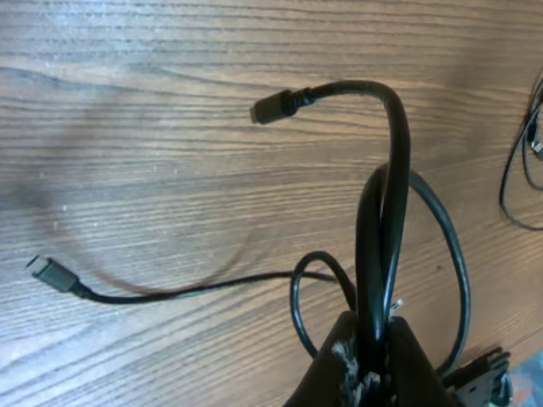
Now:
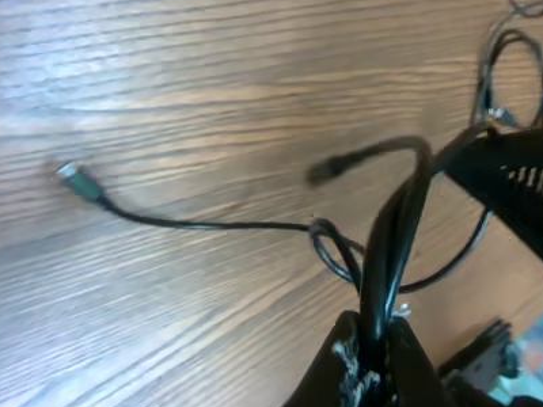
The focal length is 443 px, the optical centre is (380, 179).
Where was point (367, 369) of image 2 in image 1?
on the gripper
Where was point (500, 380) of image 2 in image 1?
[488, 406]
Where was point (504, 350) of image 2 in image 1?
[499, 378]
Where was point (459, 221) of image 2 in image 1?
[482, 244]
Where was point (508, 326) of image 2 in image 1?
[507, 355]
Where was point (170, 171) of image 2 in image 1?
[238, 145]
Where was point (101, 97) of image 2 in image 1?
[194, 64]
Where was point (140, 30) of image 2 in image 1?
[241, 9]
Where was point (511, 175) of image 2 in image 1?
moved
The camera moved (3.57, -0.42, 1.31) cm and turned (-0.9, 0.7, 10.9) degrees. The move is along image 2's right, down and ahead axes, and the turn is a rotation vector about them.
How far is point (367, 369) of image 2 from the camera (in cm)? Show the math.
Same point in image 1: it moves with the camera, so can't triangulate
Depth by eye ≈ 8.0 cm
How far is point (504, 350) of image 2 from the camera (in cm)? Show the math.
Same point in image 1: (499, 378)
Lens distortion: small
With the camera's turn undone = (499, 378) rotated by (0.9, -0.7, -10.9) degrees = (527, 344)
Shift in x = 527 - 504 = 23 px
Pixels from centre = 527 - 380 = 147 px
Depth = (focal length * move right - pixels from centre * move ahead) / shift = (443 * 3.57 - 147 * 1.31) / 23 = (1581.51 - 192.57) / 23 = 1388.94 / 23 = 60.4 cm
